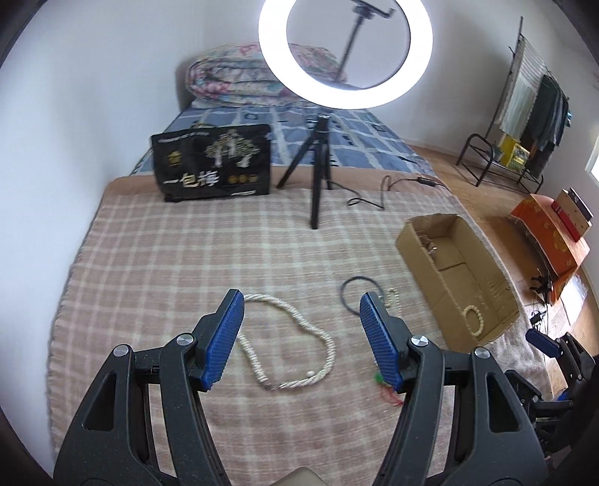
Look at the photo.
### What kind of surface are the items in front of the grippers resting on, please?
They are resting on a checked cloth in pale brown tones.

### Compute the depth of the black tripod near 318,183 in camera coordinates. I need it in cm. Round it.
The depth is 40 centimeters.

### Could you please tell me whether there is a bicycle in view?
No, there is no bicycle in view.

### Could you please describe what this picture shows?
Robot arms with black and blue grippers reach over a checked cloth holding a loop of pale rope, a dark ring and an open cardboard box, with a lit ring light, a black printed bag and a bed behind.

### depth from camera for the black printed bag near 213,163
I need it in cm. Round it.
The depth is 40 centimeters.

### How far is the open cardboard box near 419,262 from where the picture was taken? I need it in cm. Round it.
That's 35 centimeters.

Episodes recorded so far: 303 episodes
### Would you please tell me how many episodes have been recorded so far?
So far, 303 episodes have been recorded.

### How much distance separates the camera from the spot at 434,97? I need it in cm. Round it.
The spot at 434,97 sits about 140 centimeters away.

